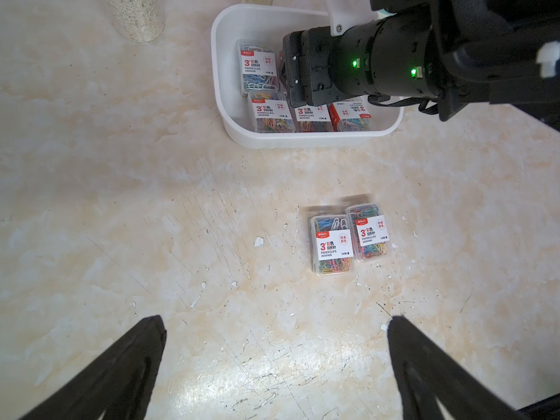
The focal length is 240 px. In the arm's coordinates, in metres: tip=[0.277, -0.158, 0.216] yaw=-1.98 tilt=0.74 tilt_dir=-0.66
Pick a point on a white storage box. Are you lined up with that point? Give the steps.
White storage box: pixel (245, 21)
Spot straight below the gripper: (232, 285)
Offset right in the picture ≈ 0.001 m
Offset up in the picture ≈ 0.299 m
Picture right, in the arm's axes = (cos(yaw), sin(yaw)) = (cos(-1.98), sin(-1.98)) = (-0.398, -0.917)
Picture up, in the arm's axes = (-sin(yaw), cos(yaw)) = (0.917, -0.398)
Move = offset right × picture right + offset up × picture up = 0.001 × (-0.398, -0.917) + 0.299 × (0.917, -0.398) = (0.274, -0.120) m
Target = tip + move = (0.277, -0.158) + (0.274, -0.120) = (0.551, -0.278) m
Distance to move = √(0.274² + (-0.120)²) = 0.299 m
Lined up (within 0.02 m)? 0.299 ≥ 0.02, so no
